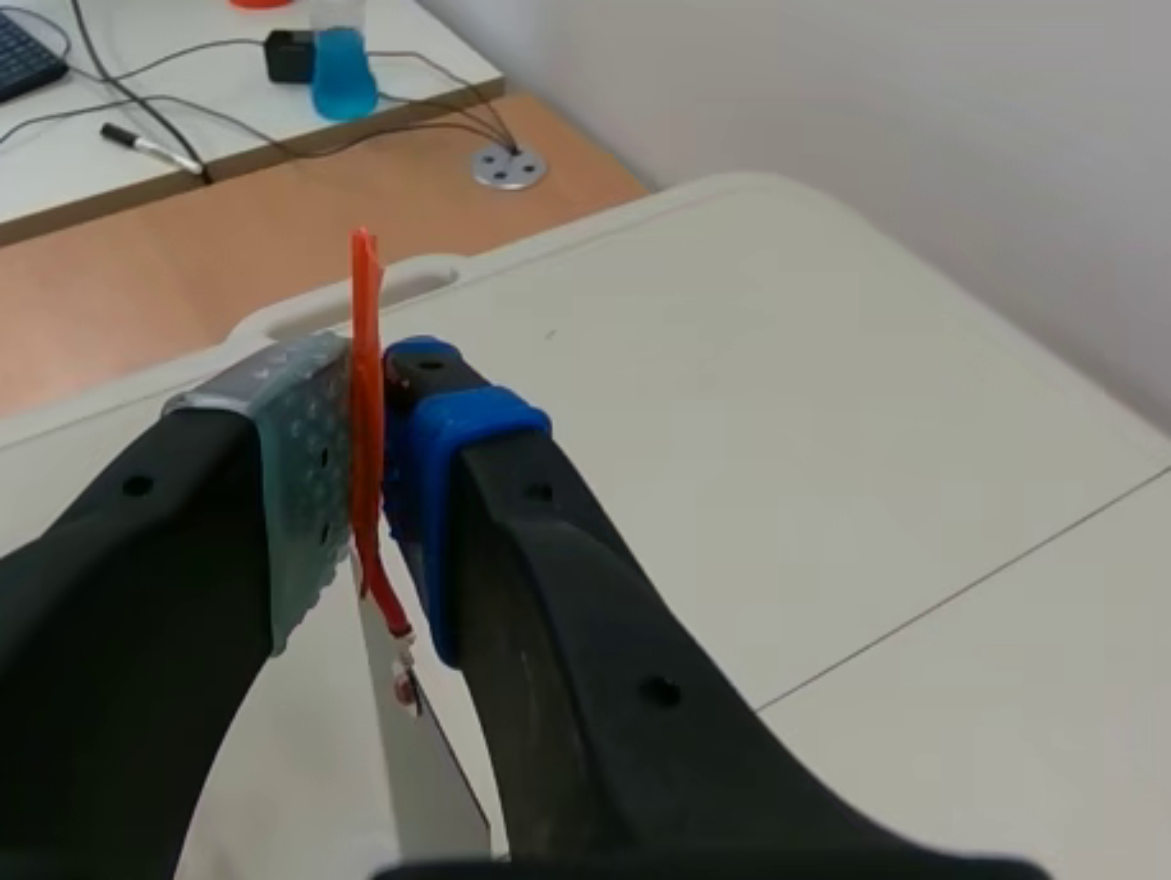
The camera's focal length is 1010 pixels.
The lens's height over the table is 33.7 centimeters.
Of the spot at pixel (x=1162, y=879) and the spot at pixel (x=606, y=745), the spot at pixel (x=606, y=745) is higher.
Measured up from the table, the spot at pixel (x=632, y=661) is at 27.5 centimeters.
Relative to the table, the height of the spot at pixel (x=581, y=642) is 27.5 centimeters.
